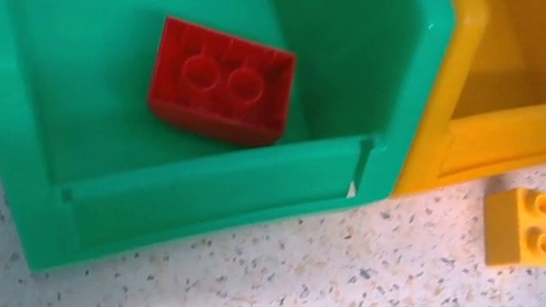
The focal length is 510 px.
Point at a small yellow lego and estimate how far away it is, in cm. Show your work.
Position in the image: (516, 213)
Edges: (520, 188), (520, 264)
Size in pixels = 264 - 188 = 76 px
Real size: about 3.1 cm
Depth = focal length * real size / size in pixels = 510 * 3.1 / 76 = 20.8 cm
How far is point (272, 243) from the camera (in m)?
0.195
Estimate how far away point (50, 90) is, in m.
0.181
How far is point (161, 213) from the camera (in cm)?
14.7
